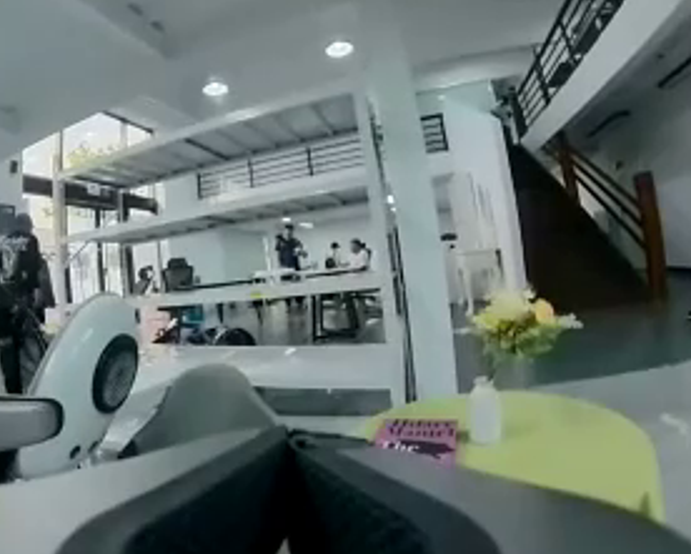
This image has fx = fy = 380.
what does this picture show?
A wrist or gripper camera view of a bright indoor space with a yellow-green table holding a book and a vase of flowers, white shelving, people in the background and a staircase.
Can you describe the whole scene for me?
The gripper's dark jaws are at the bottom, facing a yellow-green table with a book and flowers in a white vase. Behind it are empty white metal shelves, with a few people and tables visible through them. A staircase with a wooden railing is on the right, and big windows let in light on the left.
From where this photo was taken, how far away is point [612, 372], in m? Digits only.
2.05
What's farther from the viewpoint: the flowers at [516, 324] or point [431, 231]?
point [431, 231]
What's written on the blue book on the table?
It's pink or purple, not blue; the text looks like "Hilary Mantel" and "The".
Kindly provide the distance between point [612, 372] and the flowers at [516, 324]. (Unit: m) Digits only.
1.92
